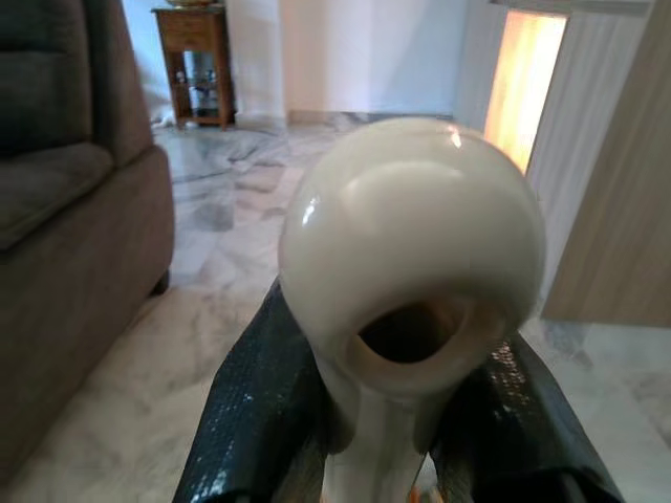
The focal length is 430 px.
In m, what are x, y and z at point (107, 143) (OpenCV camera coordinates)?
(-0.502, -0.238, 0.925)

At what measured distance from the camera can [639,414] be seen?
3.136ft

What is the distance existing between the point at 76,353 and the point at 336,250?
97.3 cm

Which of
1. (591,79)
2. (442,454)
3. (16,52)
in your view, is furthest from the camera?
(591,79)

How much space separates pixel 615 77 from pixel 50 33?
45.89 inches

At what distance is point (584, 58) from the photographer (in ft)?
3.546

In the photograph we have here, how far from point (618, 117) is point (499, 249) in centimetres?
108.7

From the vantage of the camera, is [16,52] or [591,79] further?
[591,79]

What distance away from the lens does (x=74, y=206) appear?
2.719 feet

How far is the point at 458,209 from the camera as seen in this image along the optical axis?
0.055 metres

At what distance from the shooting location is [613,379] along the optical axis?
1.041 m

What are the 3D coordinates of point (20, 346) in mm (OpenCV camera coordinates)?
(-579, 170, 778)

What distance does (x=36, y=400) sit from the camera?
0.780 metres

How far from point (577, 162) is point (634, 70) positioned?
0.257 metres

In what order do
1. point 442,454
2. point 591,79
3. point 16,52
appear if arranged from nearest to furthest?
point 442,454 < point 16,52 < point 591,79

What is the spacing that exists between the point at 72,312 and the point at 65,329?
34 mm

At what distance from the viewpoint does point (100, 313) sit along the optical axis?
908mm

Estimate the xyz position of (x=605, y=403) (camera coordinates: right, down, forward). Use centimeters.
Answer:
(61.3, 34.8, 98.0)

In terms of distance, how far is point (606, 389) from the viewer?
1015 mm

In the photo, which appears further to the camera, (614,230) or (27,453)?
(614,230)

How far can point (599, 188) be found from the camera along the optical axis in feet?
3.302

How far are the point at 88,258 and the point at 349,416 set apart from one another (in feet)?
3.099

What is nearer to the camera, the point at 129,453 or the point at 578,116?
the point at 129,453
